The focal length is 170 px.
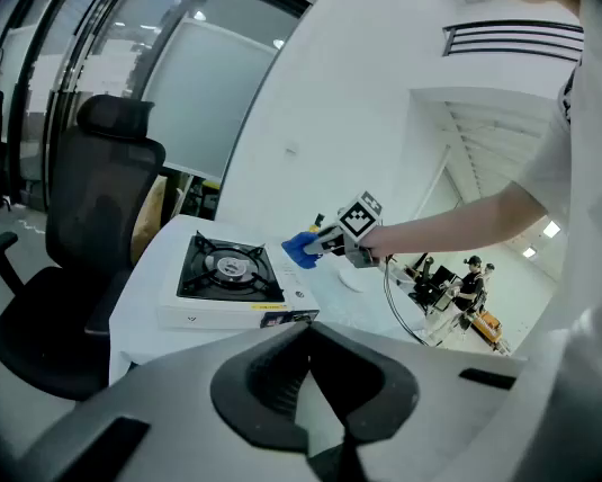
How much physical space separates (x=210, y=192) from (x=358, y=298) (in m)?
2.033

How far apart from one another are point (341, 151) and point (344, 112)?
325 millimetres

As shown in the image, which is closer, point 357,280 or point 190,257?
point 190,257

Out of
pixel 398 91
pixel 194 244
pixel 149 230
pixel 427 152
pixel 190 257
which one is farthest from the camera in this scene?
pixel 427 152

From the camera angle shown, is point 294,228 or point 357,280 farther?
point 294,228

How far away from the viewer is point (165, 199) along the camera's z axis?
1.465 metres

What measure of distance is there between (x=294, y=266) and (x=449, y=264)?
5401 millimetres

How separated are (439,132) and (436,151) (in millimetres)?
251

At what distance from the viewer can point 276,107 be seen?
98.2 cm

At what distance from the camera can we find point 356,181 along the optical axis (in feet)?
4.891

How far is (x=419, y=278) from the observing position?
2.819 meters

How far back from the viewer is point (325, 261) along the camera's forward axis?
32.55 inches

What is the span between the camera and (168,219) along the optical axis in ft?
5.143

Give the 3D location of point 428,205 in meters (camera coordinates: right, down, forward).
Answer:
(2.068, -0.580, 2.344)

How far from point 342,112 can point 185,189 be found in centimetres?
127.9

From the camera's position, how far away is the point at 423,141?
5.006 feet

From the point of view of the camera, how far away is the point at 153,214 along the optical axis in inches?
37.32

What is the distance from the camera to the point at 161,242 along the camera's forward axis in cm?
44.6

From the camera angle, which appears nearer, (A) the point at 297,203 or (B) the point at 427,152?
(A) the point at 297,203

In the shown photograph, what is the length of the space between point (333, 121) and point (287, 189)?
66.2 centimetres

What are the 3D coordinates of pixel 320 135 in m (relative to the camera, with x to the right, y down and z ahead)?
(0.143, -0.814, 1.183)

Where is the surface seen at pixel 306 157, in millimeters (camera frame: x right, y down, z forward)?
(41, -650, 1235)

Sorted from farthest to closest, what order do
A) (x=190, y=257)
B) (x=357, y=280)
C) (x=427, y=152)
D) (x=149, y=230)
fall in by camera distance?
(x=427, y=152)
(x=149, y=230)
(x=357, y=280)
(x=190, y=257)
